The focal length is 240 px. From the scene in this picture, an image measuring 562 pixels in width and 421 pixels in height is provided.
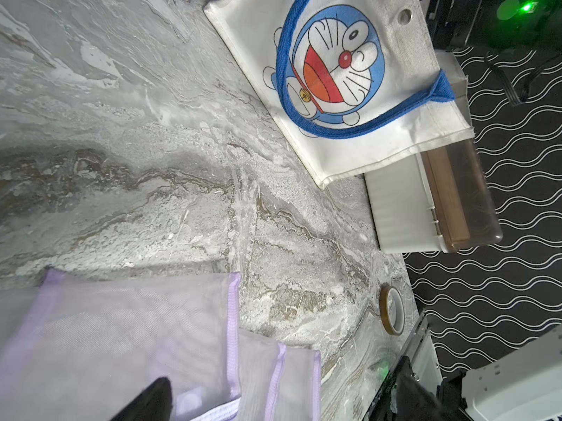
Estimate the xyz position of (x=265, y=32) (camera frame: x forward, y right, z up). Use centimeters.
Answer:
(27.9, -1.8, 20.4)

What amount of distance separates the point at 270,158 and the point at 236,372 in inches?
9.45

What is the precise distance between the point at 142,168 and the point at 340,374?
0.383 m

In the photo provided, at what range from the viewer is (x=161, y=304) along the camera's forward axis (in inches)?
8.50

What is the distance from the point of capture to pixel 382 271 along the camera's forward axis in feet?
1.751

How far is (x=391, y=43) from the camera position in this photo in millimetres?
237

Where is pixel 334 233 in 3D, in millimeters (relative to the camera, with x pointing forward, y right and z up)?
(419, 96, -37)

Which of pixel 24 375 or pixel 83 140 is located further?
pixel 83 140

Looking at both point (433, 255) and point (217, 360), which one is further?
point (433, 255)

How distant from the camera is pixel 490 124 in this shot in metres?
0.538

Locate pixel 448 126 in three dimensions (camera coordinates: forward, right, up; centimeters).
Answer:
(27.0, 19.9, 9.3)

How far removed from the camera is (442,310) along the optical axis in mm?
633

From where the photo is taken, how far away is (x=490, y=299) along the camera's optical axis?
0.564 meters

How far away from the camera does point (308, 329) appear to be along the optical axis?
345 mm

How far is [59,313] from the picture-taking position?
6.75 inches

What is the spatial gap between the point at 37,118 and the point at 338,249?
0.393 meters

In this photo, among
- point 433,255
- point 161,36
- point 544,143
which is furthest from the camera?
point 433,255

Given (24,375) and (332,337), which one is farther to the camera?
(332,337)

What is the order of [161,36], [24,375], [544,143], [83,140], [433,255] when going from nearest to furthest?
[24,375], [83,140], [161,36], [544,143], [433,255]

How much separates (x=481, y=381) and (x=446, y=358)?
1.202 ft

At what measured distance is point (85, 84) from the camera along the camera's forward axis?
0.624ft

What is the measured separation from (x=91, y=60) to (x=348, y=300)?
1.449 feet

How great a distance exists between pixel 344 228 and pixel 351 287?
0.100 metres
